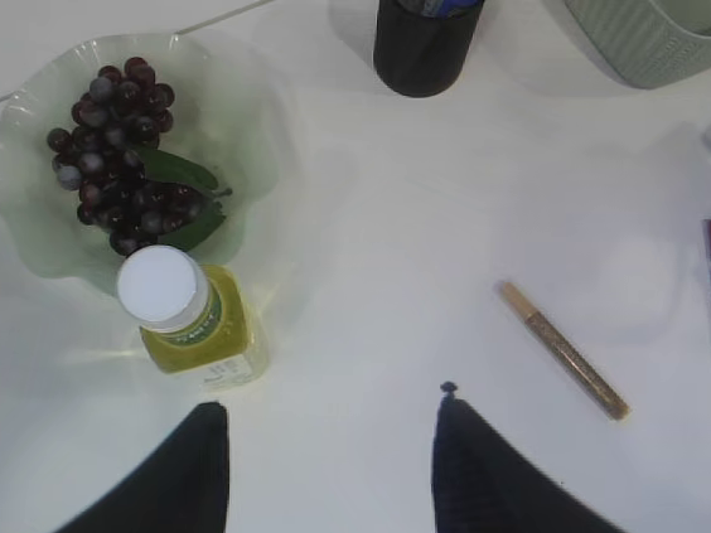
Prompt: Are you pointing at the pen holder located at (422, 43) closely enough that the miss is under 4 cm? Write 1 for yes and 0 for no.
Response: 0

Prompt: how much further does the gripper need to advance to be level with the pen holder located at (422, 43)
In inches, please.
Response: Around 16.2 in to go.

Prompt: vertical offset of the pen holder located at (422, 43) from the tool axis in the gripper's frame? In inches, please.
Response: The gripper should go 2.8 in up.

